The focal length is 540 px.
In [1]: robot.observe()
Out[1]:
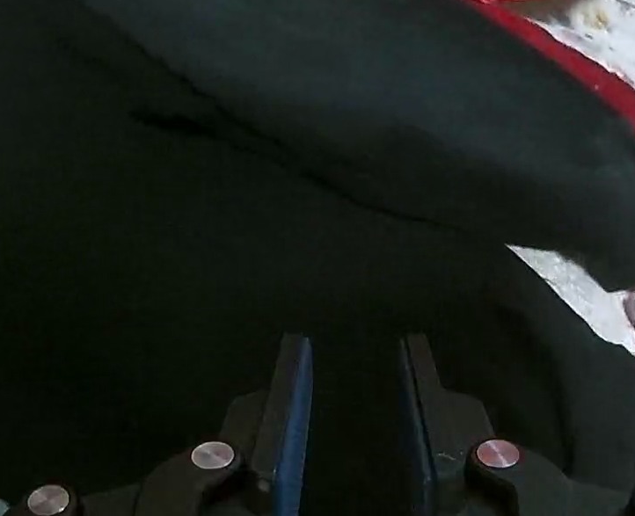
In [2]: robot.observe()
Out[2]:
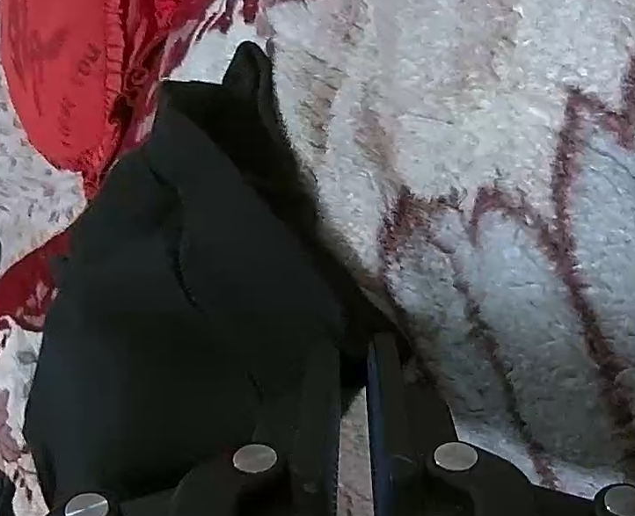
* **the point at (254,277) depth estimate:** 6 in
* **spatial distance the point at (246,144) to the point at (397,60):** 2 in
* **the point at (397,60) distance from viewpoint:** 5 in
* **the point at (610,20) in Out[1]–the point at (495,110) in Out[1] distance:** 12 in
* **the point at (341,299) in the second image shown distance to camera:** 5 in
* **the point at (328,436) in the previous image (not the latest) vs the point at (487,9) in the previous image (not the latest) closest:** The point at (328,436) in the previous image (not the latest)
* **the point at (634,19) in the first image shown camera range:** 15 in
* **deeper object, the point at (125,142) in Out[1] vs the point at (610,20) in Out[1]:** The point at (610,20) in Out[1]
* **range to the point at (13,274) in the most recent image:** 30 in
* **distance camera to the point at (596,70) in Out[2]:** 3 in
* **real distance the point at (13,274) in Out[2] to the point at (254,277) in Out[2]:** 31 in
